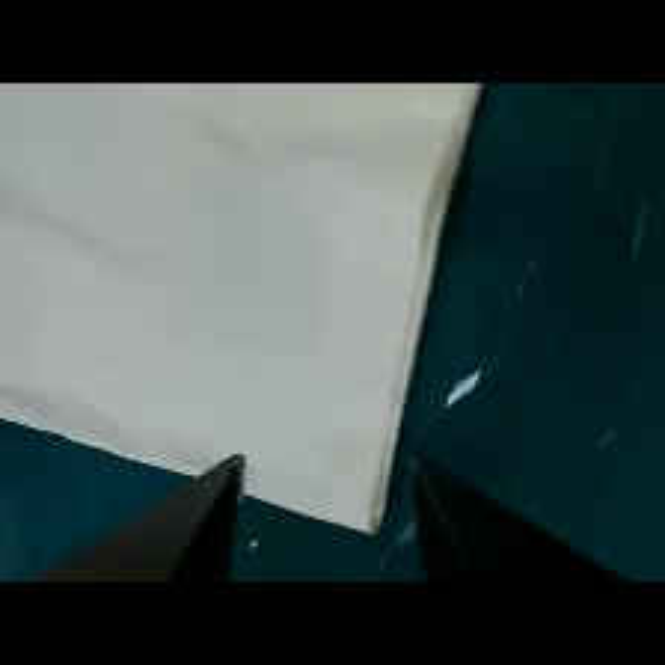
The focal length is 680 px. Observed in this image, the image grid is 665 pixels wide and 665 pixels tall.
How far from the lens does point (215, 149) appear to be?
10.73 inches

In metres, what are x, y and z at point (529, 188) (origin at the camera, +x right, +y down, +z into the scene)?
(0.086, -0.065, 0.243)

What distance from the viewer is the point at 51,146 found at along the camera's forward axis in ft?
0.960

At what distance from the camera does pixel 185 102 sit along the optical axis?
0.268 meters

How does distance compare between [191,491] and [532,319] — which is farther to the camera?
[532,319]

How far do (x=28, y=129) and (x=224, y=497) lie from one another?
0.659 feet

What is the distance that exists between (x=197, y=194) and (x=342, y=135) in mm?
66

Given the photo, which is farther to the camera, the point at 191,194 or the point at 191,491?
the point at 191,194

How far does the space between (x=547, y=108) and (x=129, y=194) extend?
6.61 inches

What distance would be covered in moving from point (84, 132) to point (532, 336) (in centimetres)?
20.1

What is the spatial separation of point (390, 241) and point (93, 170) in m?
0.131

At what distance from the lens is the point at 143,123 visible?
0.909 feet

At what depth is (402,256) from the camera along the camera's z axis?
266 mm

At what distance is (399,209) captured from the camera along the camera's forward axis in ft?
0.852

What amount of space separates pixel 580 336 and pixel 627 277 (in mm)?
27

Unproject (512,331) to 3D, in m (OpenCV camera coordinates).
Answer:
(0.087, -0.015, 0.265)

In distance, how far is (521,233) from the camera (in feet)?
0.819

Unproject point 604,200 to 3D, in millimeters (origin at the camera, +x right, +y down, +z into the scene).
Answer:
(110, -59, 238)

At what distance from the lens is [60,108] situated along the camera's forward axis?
283 millimetres

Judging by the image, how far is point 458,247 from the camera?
0.848 feet

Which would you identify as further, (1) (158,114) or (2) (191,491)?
(1) (158,114)
